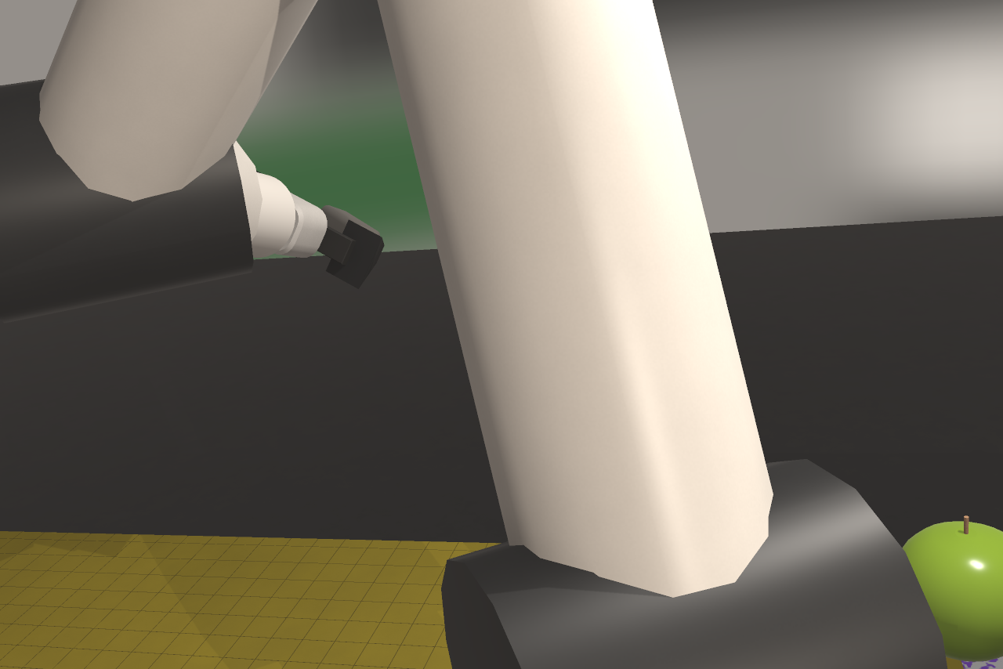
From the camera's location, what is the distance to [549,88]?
282mm

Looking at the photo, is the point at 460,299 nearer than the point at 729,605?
No

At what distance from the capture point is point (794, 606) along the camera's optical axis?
0.927 feet

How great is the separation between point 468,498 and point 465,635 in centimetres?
249.3

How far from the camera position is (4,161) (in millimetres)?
438

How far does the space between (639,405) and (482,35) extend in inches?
4.25

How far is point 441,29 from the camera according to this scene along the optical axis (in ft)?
0.955

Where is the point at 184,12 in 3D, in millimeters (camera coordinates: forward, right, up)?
(388, -116, 118)

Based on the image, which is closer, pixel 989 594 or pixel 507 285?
pixel 507 285

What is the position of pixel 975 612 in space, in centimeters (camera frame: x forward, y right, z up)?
(56.3, 25.2, -14.8)

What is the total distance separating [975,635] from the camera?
0.567 meters

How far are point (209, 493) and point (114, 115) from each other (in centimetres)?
273.3

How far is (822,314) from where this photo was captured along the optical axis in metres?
3.791

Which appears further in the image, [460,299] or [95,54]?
[95,54]

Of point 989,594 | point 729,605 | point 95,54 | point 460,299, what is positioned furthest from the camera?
point 989,594

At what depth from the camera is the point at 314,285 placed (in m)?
5.074

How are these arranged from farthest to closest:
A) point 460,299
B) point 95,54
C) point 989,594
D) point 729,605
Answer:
point 989,594, point 95,54, point 460,299, point 729,605

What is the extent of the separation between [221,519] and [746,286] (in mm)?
2305

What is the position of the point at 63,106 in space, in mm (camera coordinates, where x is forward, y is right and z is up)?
(434, -179, 93)

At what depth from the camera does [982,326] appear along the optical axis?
3.489m

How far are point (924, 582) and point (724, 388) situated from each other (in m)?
0.353

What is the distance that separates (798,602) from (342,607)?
503 mm

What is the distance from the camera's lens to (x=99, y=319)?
4983 millimetres
